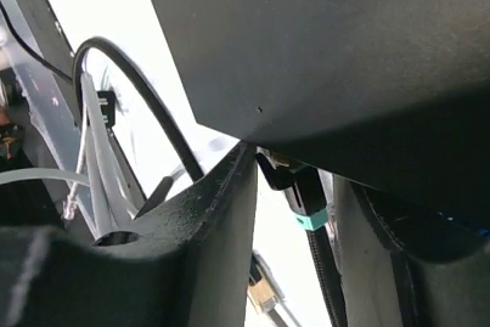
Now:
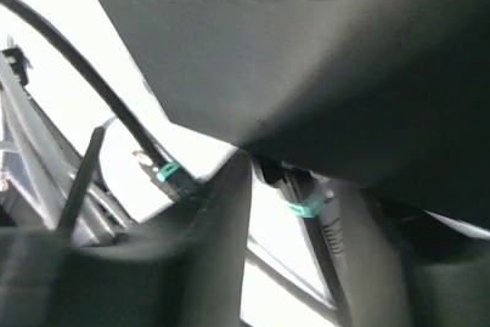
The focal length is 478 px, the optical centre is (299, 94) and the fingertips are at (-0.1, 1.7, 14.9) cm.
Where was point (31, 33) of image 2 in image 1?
[123, 80]
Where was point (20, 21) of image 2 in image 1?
[117, 69]
